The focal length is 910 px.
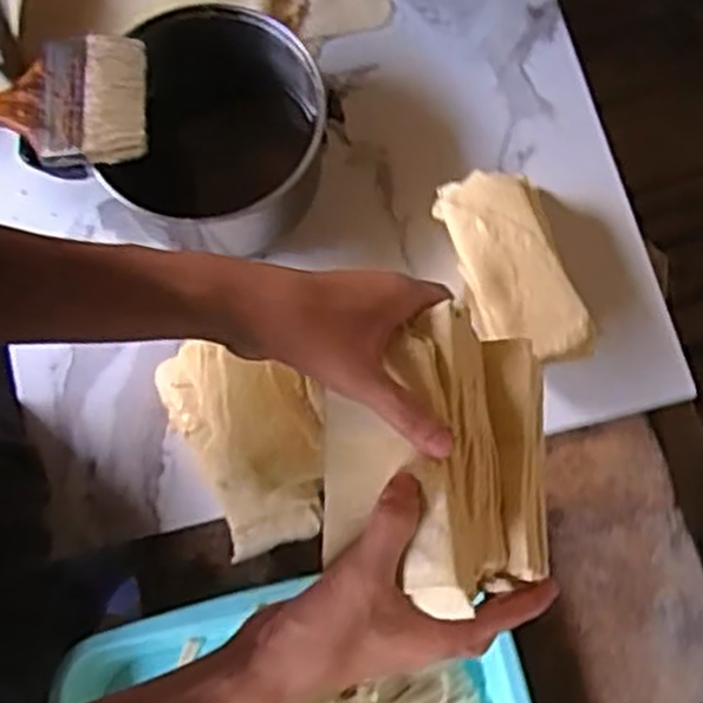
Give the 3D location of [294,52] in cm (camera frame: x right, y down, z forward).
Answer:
(-4.1, -21.4, 67.3)

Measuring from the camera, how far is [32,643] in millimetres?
593

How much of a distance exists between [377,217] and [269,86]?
12.8cm

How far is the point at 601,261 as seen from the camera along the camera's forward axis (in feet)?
2.345

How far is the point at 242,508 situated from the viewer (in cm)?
62.9

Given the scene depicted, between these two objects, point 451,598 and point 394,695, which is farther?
point 394,695

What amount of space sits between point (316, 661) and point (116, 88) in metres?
0.416

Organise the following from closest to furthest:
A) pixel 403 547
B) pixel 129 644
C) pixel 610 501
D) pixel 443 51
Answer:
pixel 403 547
pixel 129 644
pixel 610 501
pixel 443 51

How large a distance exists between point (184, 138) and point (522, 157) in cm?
27.1

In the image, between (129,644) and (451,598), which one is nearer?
(451,598)

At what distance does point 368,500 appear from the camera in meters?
0.461

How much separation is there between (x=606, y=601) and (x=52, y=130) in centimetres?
50.9

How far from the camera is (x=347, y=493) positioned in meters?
0.465

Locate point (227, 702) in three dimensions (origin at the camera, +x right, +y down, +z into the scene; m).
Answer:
(-0.057, 0.160, 0.407)

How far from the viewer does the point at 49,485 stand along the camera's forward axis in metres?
0.656

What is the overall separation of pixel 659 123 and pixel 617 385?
61.3 centimetres

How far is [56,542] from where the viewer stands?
2.140 ft

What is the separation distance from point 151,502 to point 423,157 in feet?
1.121

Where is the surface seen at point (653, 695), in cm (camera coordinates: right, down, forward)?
(21.3, 24.2, 62.4)

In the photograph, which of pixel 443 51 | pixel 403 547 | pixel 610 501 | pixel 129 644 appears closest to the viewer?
pixel 403 547

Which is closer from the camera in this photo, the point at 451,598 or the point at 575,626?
the point at 451,598

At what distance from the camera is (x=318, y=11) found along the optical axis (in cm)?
77.8

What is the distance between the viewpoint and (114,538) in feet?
2.156
